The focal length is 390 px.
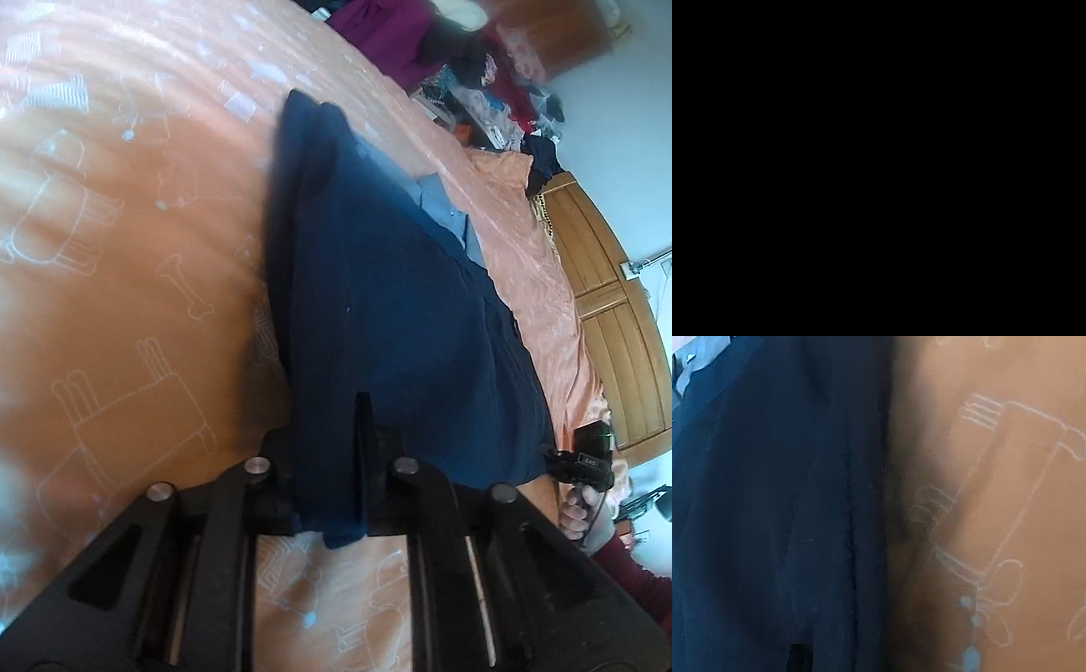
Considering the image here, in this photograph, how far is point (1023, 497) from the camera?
0.090 meters

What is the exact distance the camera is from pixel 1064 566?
3.09 inches

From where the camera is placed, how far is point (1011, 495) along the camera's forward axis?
0.092 meters

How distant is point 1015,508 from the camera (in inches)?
3.56

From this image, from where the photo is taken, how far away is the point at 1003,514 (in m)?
0.093

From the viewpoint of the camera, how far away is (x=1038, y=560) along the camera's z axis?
0.272ft
